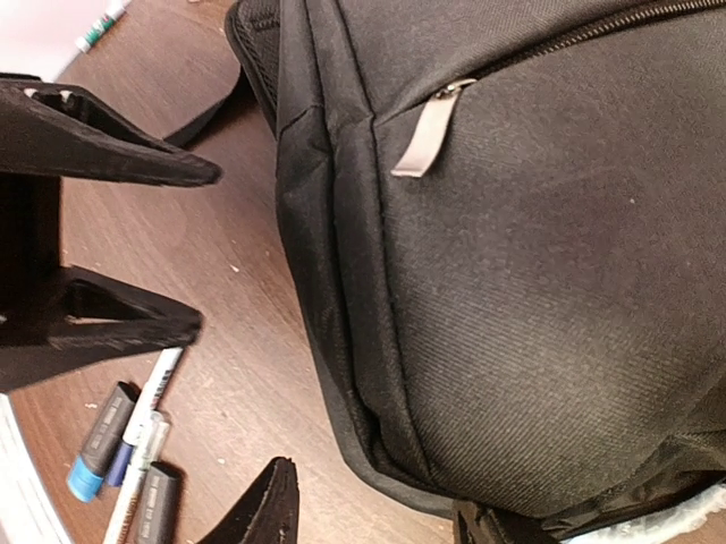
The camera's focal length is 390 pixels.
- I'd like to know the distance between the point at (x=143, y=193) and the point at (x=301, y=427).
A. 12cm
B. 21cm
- B.
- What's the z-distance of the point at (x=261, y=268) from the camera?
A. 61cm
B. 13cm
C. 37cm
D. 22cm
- D.
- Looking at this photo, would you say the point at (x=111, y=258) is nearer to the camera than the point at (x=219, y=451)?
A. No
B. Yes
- A.
